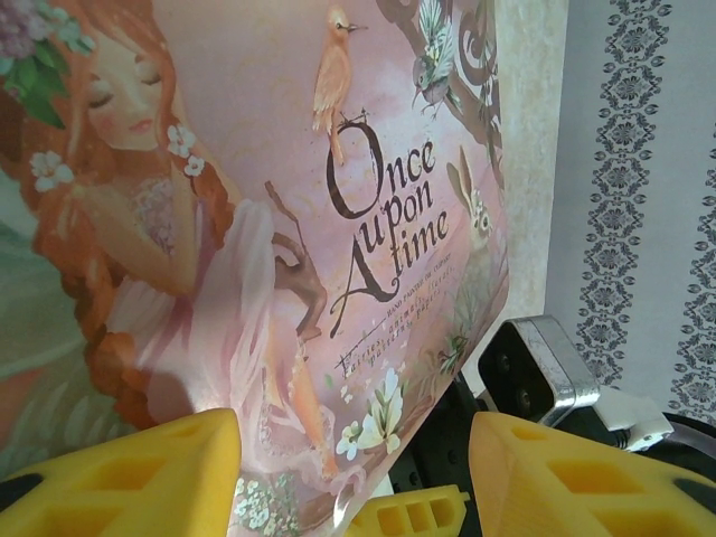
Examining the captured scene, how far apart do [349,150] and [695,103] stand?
0.644 metres

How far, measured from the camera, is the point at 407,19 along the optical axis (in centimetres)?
13.5

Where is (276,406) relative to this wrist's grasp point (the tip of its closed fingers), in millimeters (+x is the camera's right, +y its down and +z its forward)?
(-20, 1, 21)

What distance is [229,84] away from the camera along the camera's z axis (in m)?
0.091

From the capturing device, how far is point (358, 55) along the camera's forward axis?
12.1cm

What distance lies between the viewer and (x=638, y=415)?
170mm

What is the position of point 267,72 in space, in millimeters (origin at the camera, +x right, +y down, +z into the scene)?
(-19, -45, 98)

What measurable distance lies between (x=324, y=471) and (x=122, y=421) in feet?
0.236

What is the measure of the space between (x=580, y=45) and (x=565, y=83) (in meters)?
0.051

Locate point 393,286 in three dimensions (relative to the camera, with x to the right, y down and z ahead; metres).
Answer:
(0.015, 0.005, 0.151)

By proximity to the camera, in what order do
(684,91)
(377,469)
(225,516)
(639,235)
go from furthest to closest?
1. (639,235)
2. (684,91)
3. (377,469)
4. (225,516)

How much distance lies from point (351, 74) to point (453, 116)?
6.2 centimetres

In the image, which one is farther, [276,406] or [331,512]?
[331,512]

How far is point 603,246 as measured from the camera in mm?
652

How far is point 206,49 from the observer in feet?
0.282

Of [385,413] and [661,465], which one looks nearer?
[661,465]

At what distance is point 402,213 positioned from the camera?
149 millimetres

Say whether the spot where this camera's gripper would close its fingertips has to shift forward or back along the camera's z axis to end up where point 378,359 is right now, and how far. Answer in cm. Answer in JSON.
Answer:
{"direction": "forward", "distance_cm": 5.8}

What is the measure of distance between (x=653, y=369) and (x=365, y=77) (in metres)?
0.715

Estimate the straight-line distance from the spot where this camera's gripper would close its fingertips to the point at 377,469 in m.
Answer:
0.076

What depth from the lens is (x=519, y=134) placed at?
0.475m

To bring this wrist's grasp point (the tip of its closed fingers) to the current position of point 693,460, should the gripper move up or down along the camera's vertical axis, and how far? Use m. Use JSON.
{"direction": "down", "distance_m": 0.056}

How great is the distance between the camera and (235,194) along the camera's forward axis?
0.313 feet

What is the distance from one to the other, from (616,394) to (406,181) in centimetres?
12.0

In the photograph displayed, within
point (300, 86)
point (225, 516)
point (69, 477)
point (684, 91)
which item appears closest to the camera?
point (69, 477)

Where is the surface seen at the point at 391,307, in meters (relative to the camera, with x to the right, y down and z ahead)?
(0.014, 0.012, 0.152)

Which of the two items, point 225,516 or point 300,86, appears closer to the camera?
point 225,516
